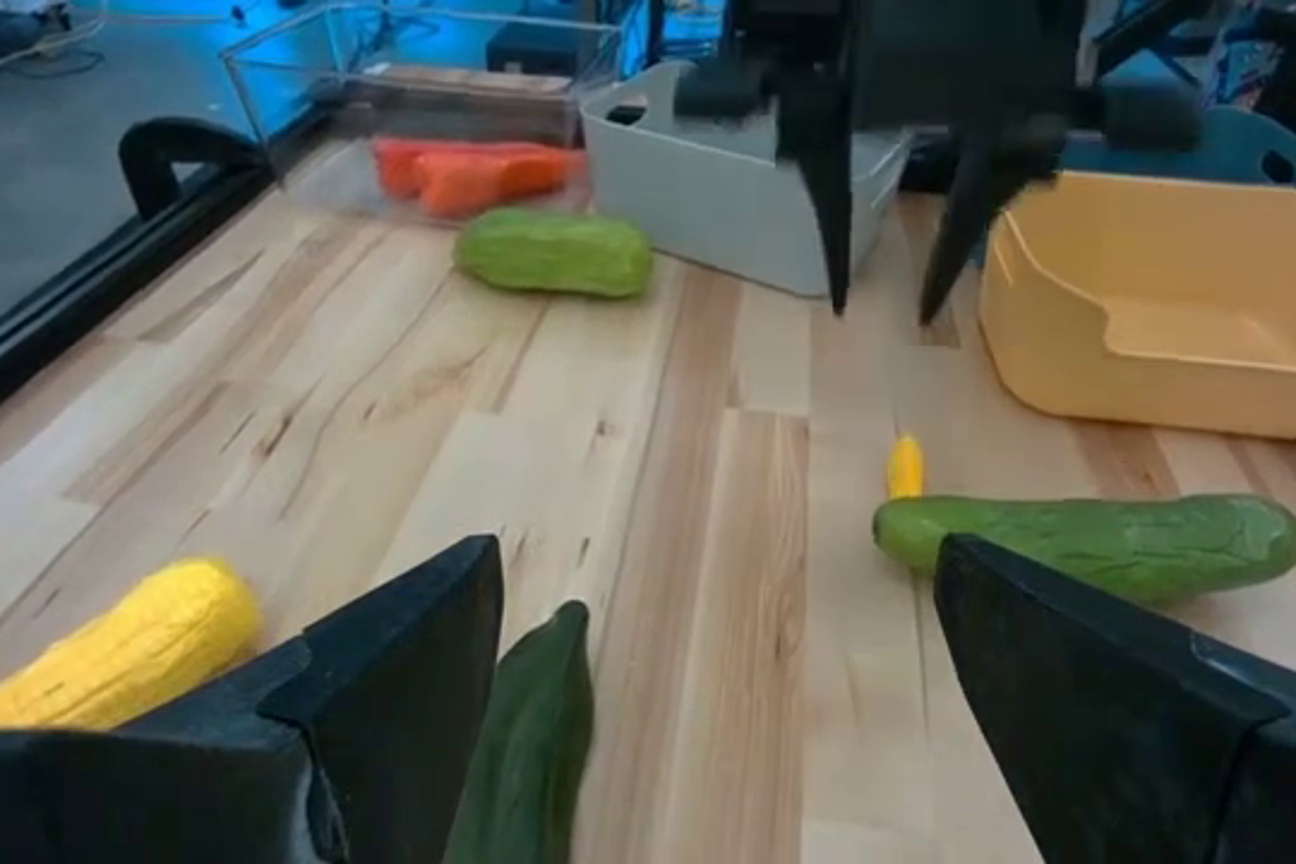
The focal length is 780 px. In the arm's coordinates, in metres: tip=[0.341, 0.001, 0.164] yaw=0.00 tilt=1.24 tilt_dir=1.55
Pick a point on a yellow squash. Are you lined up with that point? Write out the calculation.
Yellow squash: at (178, 627)
Going straight down, the gripper lands: below the picture
Offset right in the picture ≈ -0.160 m
Offset up in the picture ≈ 0.087 m
Picture right, in the arm's axes = (cos(yaw), sin(yaw)) = (cos(0.00), sin(0.00)) = (1.000, 0.000)
Picture up, in the arm's axes = (-sin(yaw), cos(yaw)) = (0.000, 1.000)
Move = offset right * picture right + offset up * picture up = -0.160 * (1.000, 0.000) + 0.087 * (0.000, 1.000) = (-0.160, 0.087) m
New position = tip + move = (0.341, 0.001) + (-0.160, 0.087) = (0.181, 0.088) m
Distance to move = sqrt((-0.160)^2 + 0.087^2) = 0.182 m
Lined up (within 0.02 m)? 0.182 >= 0.02, so no
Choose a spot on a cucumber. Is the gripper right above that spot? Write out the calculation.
Cucumber: at (1155, 550)
Going straight down, the gripper lands: below the picture
Offset right in the picture ≈ 0.189 m
Offset up in the picture ≈ 0.129 m
Picture right, in the arm's axes = (cos(yaw), sin(yaw)) = (cos(0.00), sin(0.00)) = (1.000, 0.000)
Picture up, in the arm's axes = (-sin(yaw), cos(yaw)) = (0.000, 1.000)
Move = offset right * picture right + offset up * picture up = 0.189 * (1.000, 0.000) + 0.129 * (0.000, 1.000) = (0.189, 0.129) m
New position = tip + move = (0.341, 0.001) + (0.189, 0.129) = (0.530, 0.130) m
Distance to move = sqrt(0.189^2 + 0.129^2) = 0.229 m
Lined up (within 0.02 m)? 0.229 >= 0.02, so no
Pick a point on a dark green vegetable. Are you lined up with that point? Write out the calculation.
Dark green vegetable: at (536, 250)
Going straight down, the gripper lands: below the picture
Offset right in the picture ≈ -0.070 m
Offset up in the picture ≈ 0.352 m
Picture right, in the arm's axes = (cos(yaw), sin(yaw)) = (cos(0.00), sin(0.00)) = (1.000, 0.000)
Picture up, in the arm's axes = (-sin(yaw), cos(yaw)) = (0.000, 1.000)
Move = offset right * picture right + offset up * picture up = -0.070 * (1.000, 0.000) + 0.352 * (0.000, 1.000) = (-0.070, 0.352) m
New position = tip + move = (0.341, 0.001) + (-0.070, 0.352) = (0.271, 0.353) m
Distance to move = sqrt((-0.070)^2 + 0.352^2) = 0.359 m
Lined up (within 0.02 m)? 0.359 >= 0.02, so no
